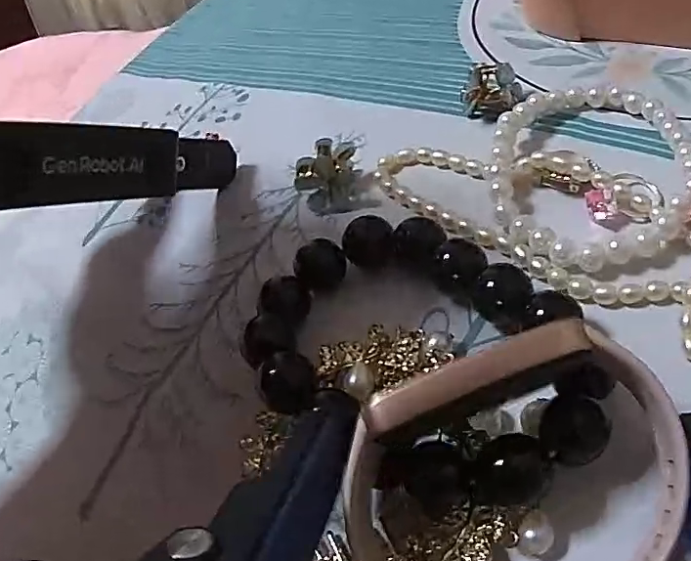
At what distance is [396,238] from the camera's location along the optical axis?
0.171 metres

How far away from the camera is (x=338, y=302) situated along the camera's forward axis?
174 millimetres

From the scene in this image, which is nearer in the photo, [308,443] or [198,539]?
[198,539]

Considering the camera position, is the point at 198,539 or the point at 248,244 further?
the point at 248,244

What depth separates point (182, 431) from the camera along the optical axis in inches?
6.58

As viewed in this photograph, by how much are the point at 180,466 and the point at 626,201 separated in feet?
0.489

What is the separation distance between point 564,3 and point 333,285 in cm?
14.8

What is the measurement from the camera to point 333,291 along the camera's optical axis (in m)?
0.176

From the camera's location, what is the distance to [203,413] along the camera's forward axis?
0.554 feet

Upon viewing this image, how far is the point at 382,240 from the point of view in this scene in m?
0.171

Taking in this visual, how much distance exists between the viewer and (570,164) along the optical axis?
17.5 cm

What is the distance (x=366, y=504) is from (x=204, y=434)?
0.069 meters

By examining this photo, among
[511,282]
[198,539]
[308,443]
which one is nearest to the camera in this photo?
[198,539]

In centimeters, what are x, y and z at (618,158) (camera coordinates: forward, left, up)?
(17.5, -8.6, 4.0)

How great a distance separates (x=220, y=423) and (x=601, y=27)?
0.203 metres

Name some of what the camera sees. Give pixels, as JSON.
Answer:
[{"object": "white pearl necklace", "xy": [604, 203]}, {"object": "black bead bracelet", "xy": [500, 292]}]

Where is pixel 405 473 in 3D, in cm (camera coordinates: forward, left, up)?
(11.7, -1.1, -3.9)

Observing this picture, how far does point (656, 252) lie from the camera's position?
0.146 m
